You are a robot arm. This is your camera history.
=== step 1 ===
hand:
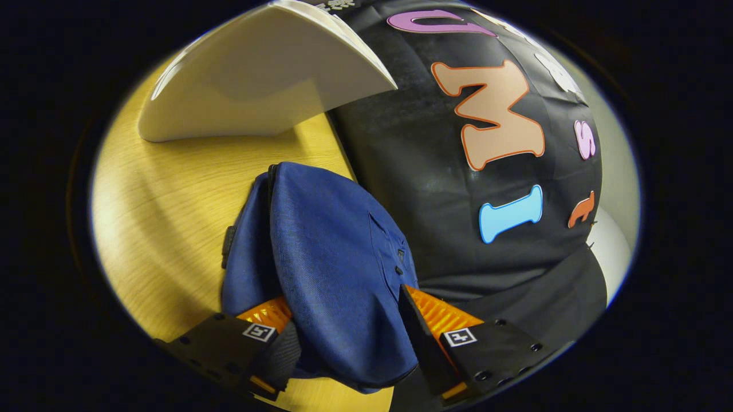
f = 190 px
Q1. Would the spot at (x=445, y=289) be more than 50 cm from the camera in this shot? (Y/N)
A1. Y

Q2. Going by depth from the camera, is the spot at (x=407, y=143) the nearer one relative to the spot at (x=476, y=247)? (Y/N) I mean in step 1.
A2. Y

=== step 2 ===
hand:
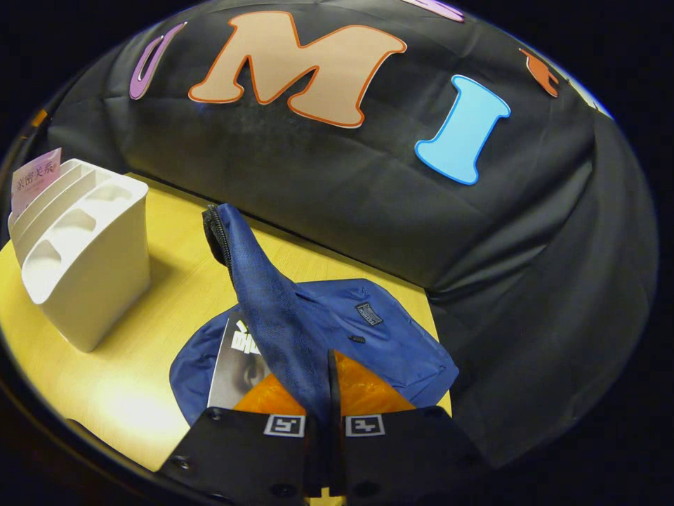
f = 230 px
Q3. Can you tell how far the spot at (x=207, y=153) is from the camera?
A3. The picture puts the spot at (x=207, y=153) at a depth of 41.6 cm.

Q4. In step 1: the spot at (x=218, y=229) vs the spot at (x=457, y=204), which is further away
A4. Of the two, the spot at (x=218, y=229) and the spot at (x=457, y=204), the farther is the spot at (x=457, y=204).

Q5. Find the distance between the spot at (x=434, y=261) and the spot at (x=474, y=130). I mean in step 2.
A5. The segment joining the spot at (x=434, y=261) and the spot at (x=474, y=130) has a length of 40.4 cm.

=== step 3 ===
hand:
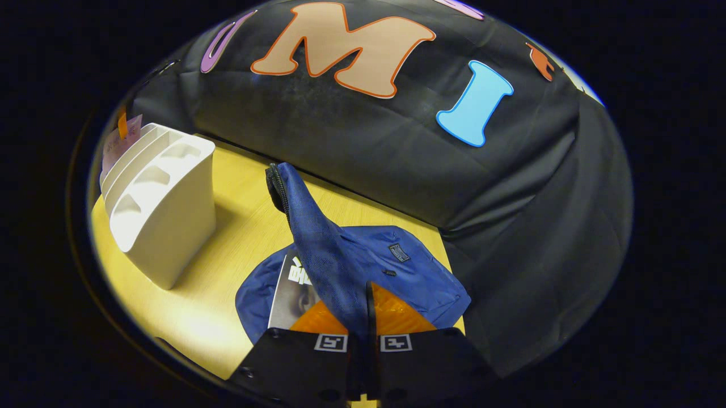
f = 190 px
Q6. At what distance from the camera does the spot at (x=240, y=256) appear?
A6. From where the picture was taken, the spot at (x=240, y=256) is about 27.3 cm away.

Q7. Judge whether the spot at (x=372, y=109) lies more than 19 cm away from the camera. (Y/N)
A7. Y

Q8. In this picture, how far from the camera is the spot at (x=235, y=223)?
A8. Seen from the camera, the spot at (x=235, y=223) lies at a depth of 31.8 cm.

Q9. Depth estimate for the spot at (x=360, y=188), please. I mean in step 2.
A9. The distance from the camera to the spot at (x=360, y=188) is 47.1 cm.

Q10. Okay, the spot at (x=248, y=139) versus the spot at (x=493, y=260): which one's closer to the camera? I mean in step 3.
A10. Between the spot at (x=248, y=139) and the spot at (x=493, y=260), the one more in the foreground is the spot at (x=248, y=139).

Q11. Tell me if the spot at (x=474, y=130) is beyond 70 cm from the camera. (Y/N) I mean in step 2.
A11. N

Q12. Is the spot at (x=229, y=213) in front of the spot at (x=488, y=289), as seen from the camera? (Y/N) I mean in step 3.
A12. Y

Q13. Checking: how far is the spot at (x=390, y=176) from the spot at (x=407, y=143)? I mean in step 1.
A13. The 3D distance between the spot at (x=390, y=176) and the spot at (x=407, y=143) comes to 11.8 cm.

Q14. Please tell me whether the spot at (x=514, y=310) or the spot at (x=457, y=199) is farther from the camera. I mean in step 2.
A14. Of the spot at (x=514, y=310) and the spot at (x=457, y=199), the camera is farther from the spot at (x=514, y=310).

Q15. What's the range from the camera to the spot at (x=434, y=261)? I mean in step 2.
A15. From the lens, the spot at (x=434, y=261) is about 57.9 cm away.

